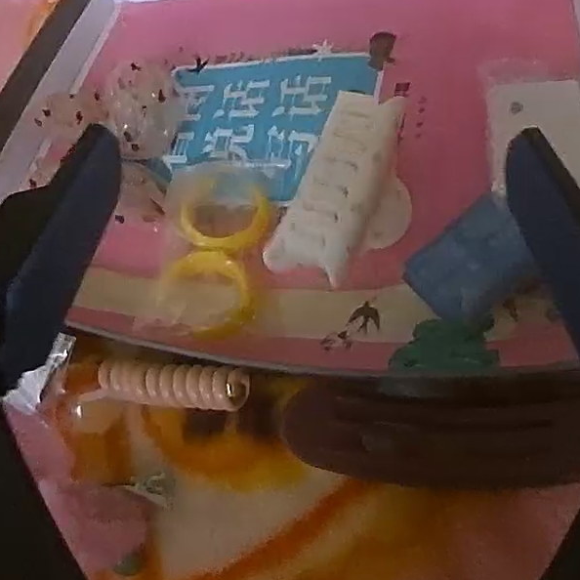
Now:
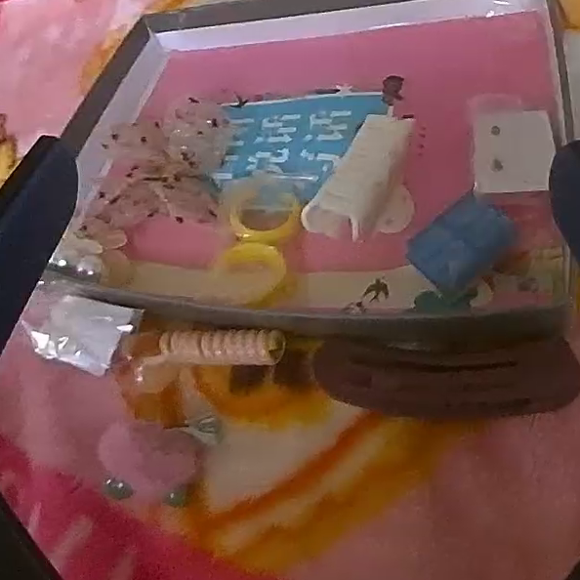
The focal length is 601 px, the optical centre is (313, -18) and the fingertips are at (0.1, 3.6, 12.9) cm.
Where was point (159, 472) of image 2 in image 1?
[97, 543]
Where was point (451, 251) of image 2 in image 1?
[466, 275]
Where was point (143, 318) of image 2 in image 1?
[76, 345]
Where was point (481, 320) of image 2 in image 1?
[505, 369]
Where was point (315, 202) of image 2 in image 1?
[287, 198]
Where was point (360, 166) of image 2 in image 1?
[342, 151]
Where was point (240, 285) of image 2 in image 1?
[194, 307]
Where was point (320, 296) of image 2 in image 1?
[294, 323]
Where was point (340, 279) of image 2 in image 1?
[318, 301]
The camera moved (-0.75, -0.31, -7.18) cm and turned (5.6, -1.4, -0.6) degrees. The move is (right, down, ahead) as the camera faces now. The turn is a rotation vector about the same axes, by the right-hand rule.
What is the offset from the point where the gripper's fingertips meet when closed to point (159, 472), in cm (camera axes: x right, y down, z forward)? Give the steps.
Same point in image 1: (97, 543)
Lens distortion: too large to triangulate
Depth by eye ≈ 17.5 cm
Right of the camera ≈ -6.2 cm
Down from the camera ≈ 19.7 cm
Offset = (right, down, depth) − fingertips = (-6.2, 19.7, 17.5) − (0.1, 3.6, 12.9) = (-6.3, 16.1, 4.6) cm
Would closing now pinch that exact spot? no
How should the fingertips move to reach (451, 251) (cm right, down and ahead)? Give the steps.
Same point in image 1: (466, 275)
Lens distortion: large, but it has little effect on this depth
Corrected for the turn = (466, 275) rotated by (-5.6, 1.4, 0.6) degrees = (487, 356)
Disparity in y = 356 − 251 = 105 px
Pixels from centre = 356 − (-18) = 374 px
Depth = (focal length × move down − pixels from centre × move ahead) / disparity = (601 × (-0.31) − 374 × (-7.18)) / 105 = (-186.31 − (-2685.32)) / 105 = 2499.01 / 105 = 23.8 cm
Right of the camera ≈ 6.0 cm
Down from the camera ≈ 11.7 cm
Offset = (right, down, depth) − fingertips = (6.0, 11.7, 23.8) − (0.1, 3.6, 12.9) = (5.9, 8.1, 10.9) cm
Would closing now pinch that exact spot? no
